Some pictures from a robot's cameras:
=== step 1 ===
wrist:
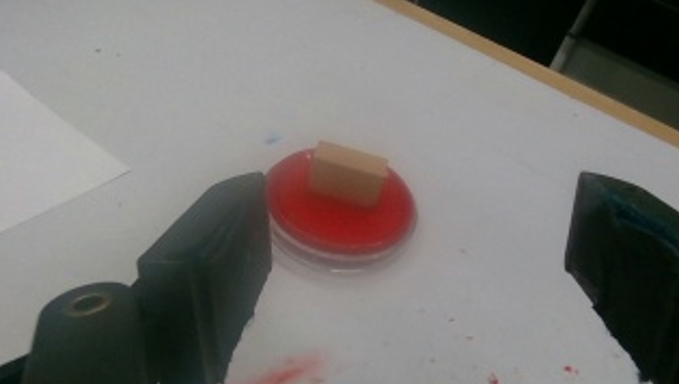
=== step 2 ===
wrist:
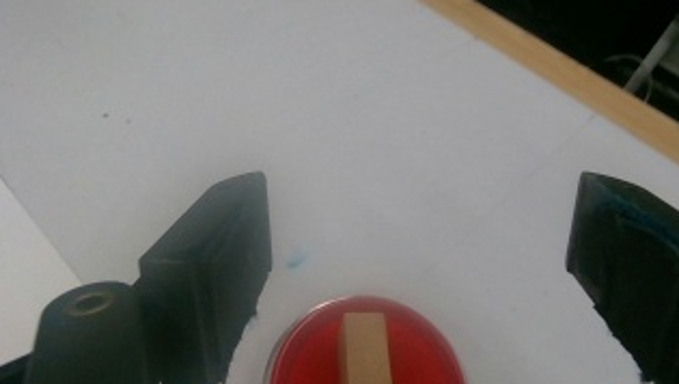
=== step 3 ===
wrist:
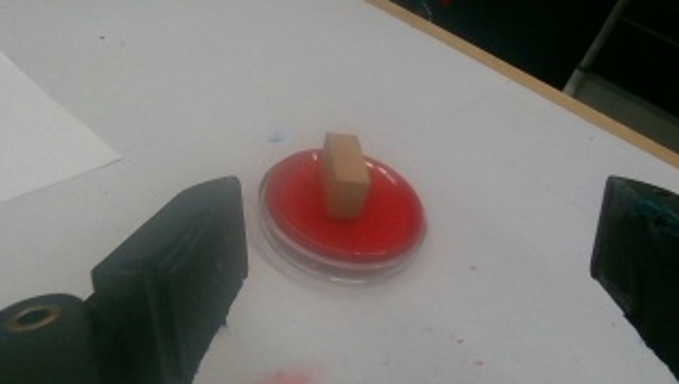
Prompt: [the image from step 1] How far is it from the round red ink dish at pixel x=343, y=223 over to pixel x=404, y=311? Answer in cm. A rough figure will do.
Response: ~5 centimetres

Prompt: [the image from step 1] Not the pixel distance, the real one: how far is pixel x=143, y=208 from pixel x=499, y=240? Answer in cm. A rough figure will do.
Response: Around 19 centimetres.

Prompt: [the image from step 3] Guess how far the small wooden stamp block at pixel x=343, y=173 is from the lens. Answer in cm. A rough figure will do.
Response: Roughly 20 centimetres.

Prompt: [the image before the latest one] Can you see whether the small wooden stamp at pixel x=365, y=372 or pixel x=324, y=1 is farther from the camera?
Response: Probably pixel x=324, y=1.

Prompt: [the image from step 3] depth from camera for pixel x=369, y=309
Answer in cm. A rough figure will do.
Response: Estimated at 19 centimetres.

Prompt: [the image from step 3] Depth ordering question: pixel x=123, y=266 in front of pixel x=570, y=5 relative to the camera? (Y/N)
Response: Y.

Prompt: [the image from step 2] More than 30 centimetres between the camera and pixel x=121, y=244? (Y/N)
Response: N.

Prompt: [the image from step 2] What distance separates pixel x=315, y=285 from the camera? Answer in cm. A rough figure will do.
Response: Roughly 22 centimetres from the viewpoint.

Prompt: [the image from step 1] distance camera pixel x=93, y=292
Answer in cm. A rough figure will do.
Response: That's 7 centimetres.

